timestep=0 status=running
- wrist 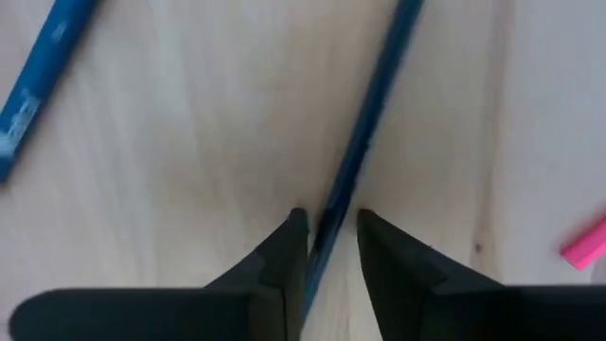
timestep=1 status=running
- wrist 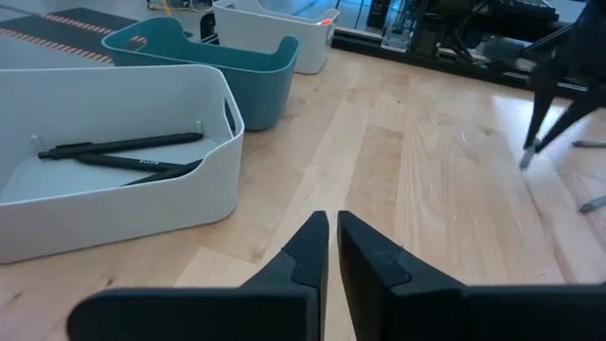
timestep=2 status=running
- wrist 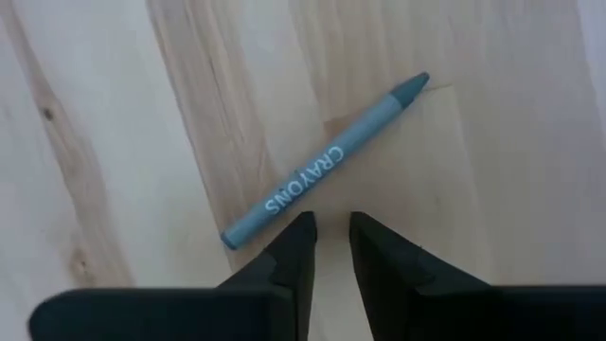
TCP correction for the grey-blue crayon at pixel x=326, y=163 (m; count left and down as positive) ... [0.004, -0.026]
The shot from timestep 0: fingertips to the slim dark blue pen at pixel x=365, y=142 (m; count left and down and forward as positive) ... [-0.007, -0.033, -0.009]
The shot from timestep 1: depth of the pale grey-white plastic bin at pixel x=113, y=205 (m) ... 0.195
